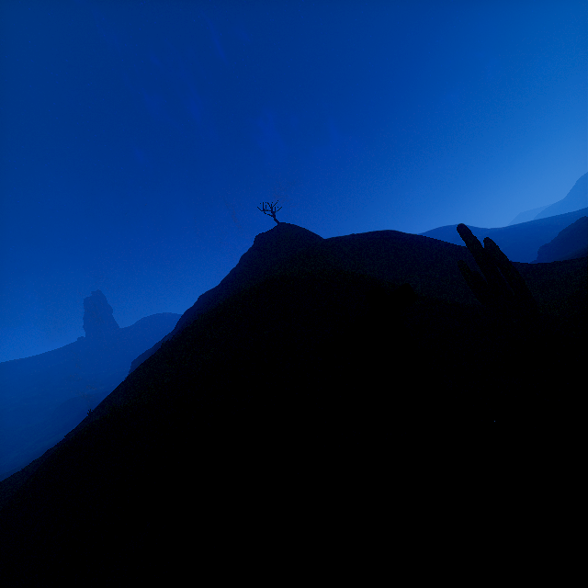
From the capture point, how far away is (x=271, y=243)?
120 ft

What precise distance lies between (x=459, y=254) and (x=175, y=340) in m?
24.6

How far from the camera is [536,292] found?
17391mm

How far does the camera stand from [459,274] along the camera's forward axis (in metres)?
23.5

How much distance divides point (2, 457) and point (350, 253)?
101 m

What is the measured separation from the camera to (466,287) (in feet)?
70.0

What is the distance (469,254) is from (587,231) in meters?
56.0

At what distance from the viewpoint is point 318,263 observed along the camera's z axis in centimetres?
2016

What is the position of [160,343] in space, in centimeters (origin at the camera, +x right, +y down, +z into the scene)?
(-2660, 978, 5850)

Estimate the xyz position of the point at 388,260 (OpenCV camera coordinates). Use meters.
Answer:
(9.00, -3.21, 28.11)

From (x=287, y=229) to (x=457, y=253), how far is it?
19.2 m

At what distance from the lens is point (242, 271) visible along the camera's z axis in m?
36.7

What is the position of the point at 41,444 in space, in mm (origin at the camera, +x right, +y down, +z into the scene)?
(-63264, 37682, 73750)

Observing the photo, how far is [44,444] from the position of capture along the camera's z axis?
239ft

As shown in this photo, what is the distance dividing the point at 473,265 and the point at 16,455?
342 ft

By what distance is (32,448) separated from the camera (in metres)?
72.6

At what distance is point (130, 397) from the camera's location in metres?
16.8
